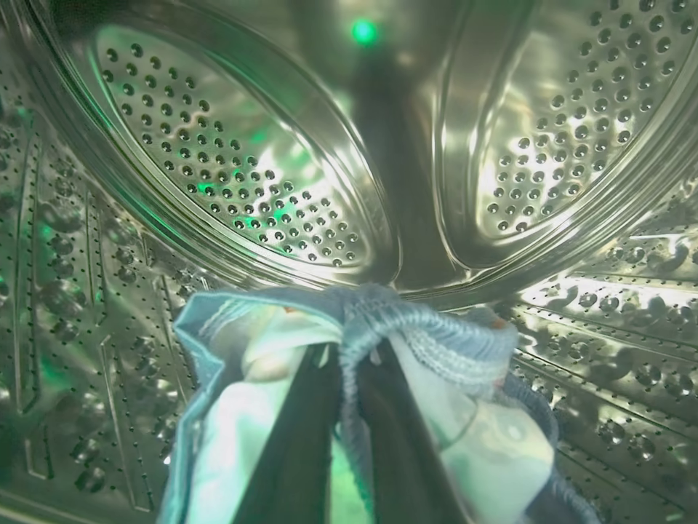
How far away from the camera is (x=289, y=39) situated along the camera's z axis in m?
0.25

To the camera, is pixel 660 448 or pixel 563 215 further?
pixel 563 215

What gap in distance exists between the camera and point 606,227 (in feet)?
0.97

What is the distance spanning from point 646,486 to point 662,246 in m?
0.17

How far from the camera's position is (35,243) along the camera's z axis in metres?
0.23

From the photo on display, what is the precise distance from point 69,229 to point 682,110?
44.5cm

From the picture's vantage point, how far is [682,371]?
20.1 cm

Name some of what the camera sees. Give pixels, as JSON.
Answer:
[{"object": "light blue garment", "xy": [425, 342]}]

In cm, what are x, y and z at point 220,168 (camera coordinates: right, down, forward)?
(-11.2, -8.1, 31.2)

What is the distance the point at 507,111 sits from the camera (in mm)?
273

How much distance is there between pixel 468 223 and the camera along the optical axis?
12.93 inches

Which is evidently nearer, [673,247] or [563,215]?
[673,247]

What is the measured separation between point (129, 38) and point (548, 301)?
0.39 metres

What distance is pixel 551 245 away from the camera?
325 millimetres

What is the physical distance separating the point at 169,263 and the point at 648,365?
0.36 meters

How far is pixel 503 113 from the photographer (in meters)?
0.27

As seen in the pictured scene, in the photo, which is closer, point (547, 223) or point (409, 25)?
point (409, 25)

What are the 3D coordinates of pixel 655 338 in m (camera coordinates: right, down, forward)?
(0.198, 0.049, 0.226)
